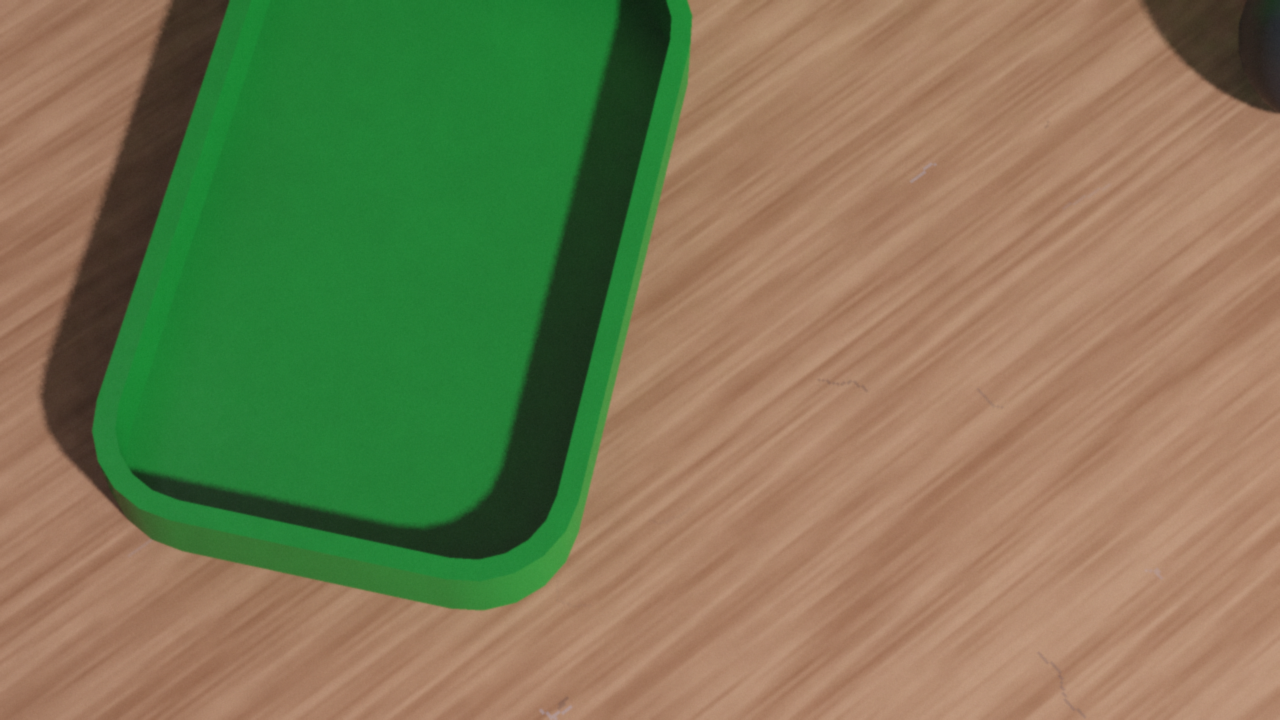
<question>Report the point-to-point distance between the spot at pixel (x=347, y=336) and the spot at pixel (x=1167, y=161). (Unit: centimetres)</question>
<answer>They're about 20.2 centimeters apart.</answer>
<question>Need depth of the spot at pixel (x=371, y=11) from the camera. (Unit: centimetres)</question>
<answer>About 65.0 centimeters from the camera.</answer>
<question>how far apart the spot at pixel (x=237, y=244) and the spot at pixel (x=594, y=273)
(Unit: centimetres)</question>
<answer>Close to 8.4 centimeters.</answer>
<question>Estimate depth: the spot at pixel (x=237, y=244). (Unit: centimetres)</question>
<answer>Roughly 62.3 centimeters from the viewpoint.</answer>
